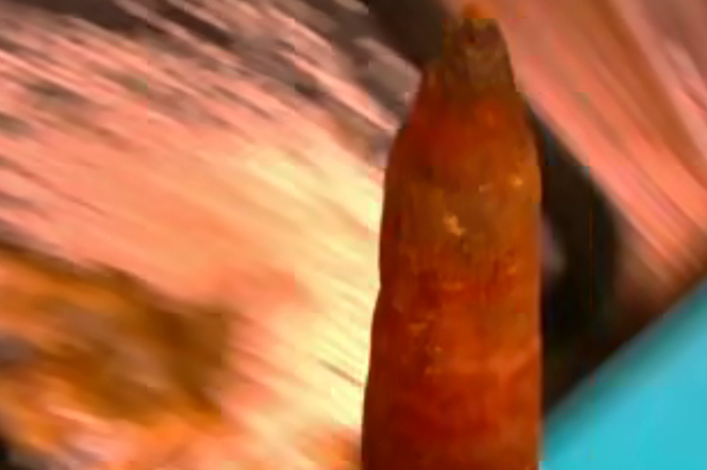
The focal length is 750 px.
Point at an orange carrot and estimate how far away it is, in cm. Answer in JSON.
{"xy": [450, 434], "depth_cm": 7.6}
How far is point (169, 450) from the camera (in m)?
0.206
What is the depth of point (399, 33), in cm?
19.1
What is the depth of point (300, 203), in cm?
19.5
